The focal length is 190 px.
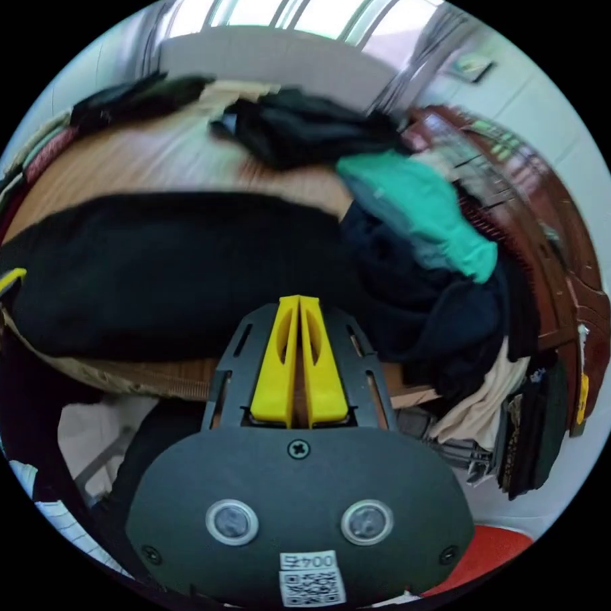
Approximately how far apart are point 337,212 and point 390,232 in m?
0.133

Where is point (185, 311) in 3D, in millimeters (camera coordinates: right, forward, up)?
(-145, 199, -7)

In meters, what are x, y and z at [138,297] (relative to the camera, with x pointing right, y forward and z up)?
(-0.217, 0.184, 0.011)

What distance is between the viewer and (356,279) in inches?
11.69

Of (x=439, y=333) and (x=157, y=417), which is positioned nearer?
(x=157, y=417)

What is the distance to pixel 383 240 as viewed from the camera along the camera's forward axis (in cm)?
33.7

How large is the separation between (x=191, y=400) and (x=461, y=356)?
0.488 meters

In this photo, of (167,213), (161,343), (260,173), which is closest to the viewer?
(161,343)

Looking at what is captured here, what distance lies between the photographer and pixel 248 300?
0.763 ft

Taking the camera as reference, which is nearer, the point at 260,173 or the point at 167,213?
the point at 167,213

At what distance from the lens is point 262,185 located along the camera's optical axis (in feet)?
1.226

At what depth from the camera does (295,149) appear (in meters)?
0.393

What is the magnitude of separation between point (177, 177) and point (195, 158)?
0.099 m

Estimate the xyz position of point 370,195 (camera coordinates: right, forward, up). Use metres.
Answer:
(0.186, 0.458, 0.312)

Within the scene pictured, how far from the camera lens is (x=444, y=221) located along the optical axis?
466 mm

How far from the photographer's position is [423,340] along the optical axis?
0.268 metres

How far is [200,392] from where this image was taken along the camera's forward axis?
0.671 feet

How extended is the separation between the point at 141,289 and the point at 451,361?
53.0cm

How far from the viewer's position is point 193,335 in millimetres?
192

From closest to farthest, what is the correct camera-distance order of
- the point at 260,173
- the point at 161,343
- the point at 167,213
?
1. the point at 161,343
2. the point at 167,213
3. the point at 260,173

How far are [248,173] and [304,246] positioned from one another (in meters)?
0.282

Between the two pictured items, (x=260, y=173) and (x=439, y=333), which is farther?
(x=260, y=173)

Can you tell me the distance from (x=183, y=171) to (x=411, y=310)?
57.7 cm
